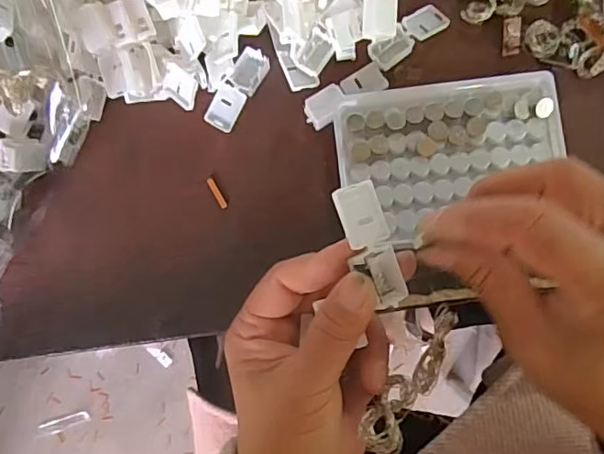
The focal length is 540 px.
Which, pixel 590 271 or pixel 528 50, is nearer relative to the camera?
pixel 590 271

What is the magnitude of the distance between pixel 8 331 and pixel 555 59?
39.2cm

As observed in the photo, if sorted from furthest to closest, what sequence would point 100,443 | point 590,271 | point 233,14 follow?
point 100,443, point 233,14, point 590,271

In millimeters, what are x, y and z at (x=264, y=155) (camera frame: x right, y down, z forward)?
(-25, -47, 358)

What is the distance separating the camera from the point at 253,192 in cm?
35.4

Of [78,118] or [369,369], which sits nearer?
[369,369]

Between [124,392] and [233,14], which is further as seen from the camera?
[124,392]

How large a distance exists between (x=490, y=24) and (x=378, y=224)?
0.194 m

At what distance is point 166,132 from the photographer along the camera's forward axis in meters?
0.361

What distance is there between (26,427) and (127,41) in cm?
98.7

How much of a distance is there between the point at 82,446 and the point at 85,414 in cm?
6.2

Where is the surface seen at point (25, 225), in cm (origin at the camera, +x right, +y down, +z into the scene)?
(-18.4, -0.1, 35.1)

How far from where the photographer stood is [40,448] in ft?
3.374

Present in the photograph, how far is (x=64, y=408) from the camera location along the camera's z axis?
1.045m

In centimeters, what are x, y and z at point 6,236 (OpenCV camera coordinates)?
(-19.7, 0.6, 35.1)

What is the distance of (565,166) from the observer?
0.676ft

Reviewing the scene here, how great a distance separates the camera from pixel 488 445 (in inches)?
14.71

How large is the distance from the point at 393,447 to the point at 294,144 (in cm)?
19.7

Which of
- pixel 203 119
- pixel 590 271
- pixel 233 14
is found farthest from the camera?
pixel 203 119

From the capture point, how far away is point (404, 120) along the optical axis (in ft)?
1.074

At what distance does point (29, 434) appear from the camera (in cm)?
103.7

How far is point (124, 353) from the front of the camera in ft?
3.431

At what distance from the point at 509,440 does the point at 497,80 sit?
24.1 centimetres
